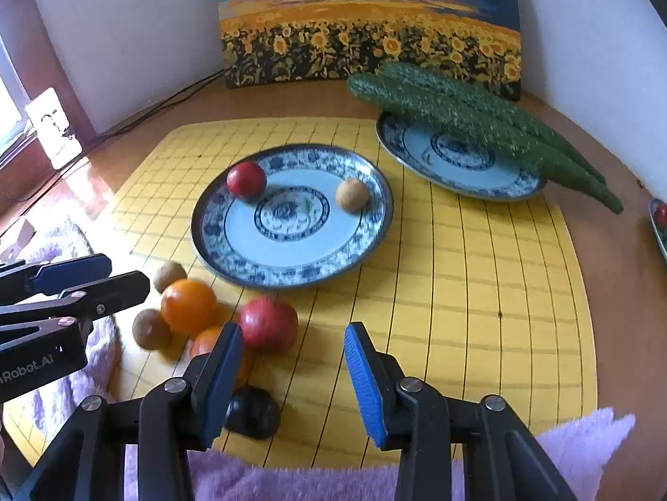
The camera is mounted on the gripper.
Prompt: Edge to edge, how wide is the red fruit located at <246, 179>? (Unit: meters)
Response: 0.030

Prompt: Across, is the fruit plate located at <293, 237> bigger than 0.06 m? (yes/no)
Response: yes

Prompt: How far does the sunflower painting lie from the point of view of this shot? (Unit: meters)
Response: 0.325

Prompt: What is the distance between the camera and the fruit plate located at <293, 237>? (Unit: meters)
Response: 0.200

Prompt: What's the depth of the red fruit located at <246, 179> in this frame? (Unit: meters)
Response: 0.211

